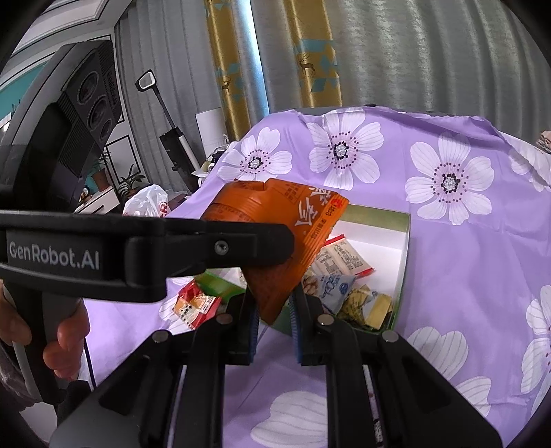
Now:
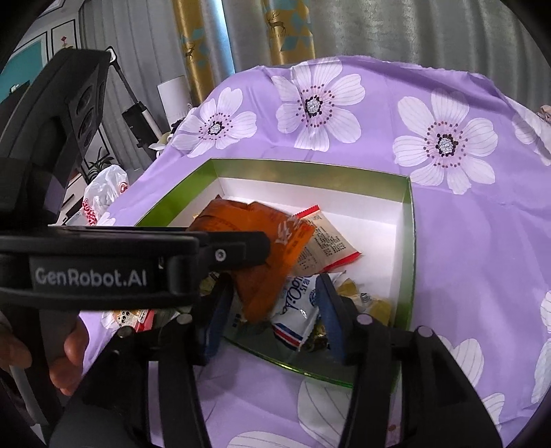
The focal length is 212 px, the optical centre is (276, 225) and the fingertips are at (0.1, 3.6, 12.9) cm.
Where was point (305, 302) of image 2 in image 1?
[337, 291]
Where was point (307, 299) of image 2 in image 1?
[338, 289]
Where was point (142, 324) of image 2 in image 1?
[204, 315]
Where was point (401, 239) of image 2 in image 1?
[402, 258]
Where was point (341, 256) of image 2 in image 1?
[359, 270]
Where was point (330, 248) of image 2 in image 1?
[351, 265]
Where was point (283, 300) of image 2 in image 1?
[323, 289]
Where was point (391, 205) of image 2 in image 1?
[398, 234]
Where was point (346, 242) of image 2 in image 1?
[364, 260]
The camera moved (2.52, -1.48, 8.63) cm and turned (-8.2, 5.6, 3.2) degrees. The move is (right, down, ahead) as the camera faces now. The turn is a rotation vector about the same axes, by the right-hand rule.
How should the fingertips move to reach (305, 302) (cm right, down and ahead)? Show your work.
Same point in image 1: (337, 291)
Lens distortion: small
With the camera's turn undone = (337, 291) rotated by (8.2, -5.6, -3.2) degrees = (316, 255)
Parallax in y = 255 - 302 = -47 px
Pixels from centre = 255 - 225 = 30 px
Depth = (focal length × move down - pixels from centre × move ahead) / parallax = (212 × (-1.48) - 30 × 8.63) / (-47) = (-313.76 - 258.9) / (-47) = -572.66 / (-47) = 12.2 cm
Right of the camera ≈ 1.8 cm
Down from the camera ≈ 4.7 cm
From the fingertips = (right, down, depth) - fingertips = (1.8, 4.7, 12.2) - (0.1, 3.6, 12.9) = (1.7, 1.1, -0.7) cm
Between the fingers? yes
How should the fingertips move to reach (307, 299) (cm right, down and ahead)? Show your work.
Same point in image 1: (338, 289)
Lens distortion: small
With the camera's turn undone = (338, 289) rotated by (8.2, -5.6, -3.2) degrees = (317, 253)
Parallax in y = 253 - 299 = -46 px
Pixels from centre = 253 - 225 = 28 px
Depth = (focal length × move down - pixels from centre × move ahead) / parallax = (212 × (-1.48) - 28 × 8.63) / (-46) = (-313.76 - 241.64) / (-46) = -555.4 / (-46) = 12.1 cm
Right of the camera ≈ 1.9 cm
Down from the camera ≈ 4.5 cm
From the fingertips = (right, down, depth) - fingertips = (1.9, 4.5, 12.1) - (0.1, 3.6, 12.9) = (1.8, 0.9, -0.8) cm
Between the fingers? yes
